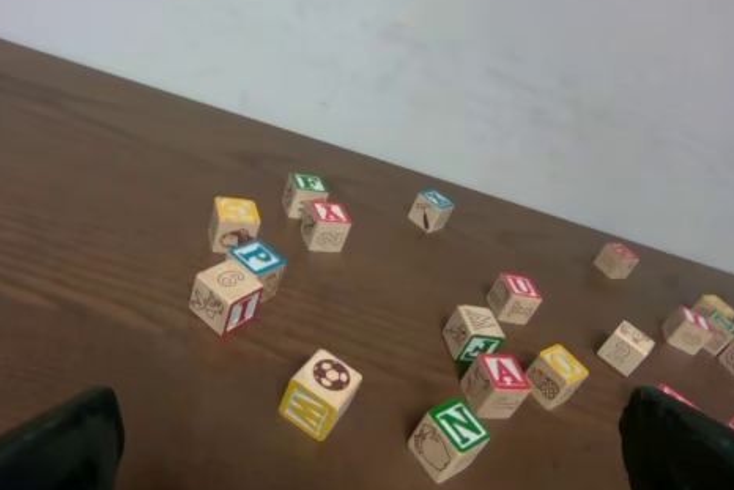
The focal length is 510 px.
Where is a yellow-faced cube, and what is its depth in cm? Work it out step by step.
Position in the image: (235, 221)
Endpoints: (210, 224), (260, 224)
Span in pixels = 260 − 210 = 50 px
Real span ≈ 3.6 cm
Distance from the camera = focal length × real span ÷ span in pixels = 510 × 3.6 ÷ 50 = 36.7 cm
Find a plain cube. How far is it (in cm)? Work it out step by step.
Position in the image: (226, 296)
Endpoints: (202, 272), (249, 319)
Span in pixels = √((249 − 202)² + (319 − 272)²) = 66 px
Real span ≈ 4.2 cm
Distance from the camera = focal length × real span ÷ span in pixels = 510 × 4.2 ÷ 66 = 32.5 cm
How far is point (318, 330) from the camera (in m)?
0.347
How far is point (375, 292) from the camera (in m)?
0.405
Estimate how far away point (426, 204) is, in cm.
50.8
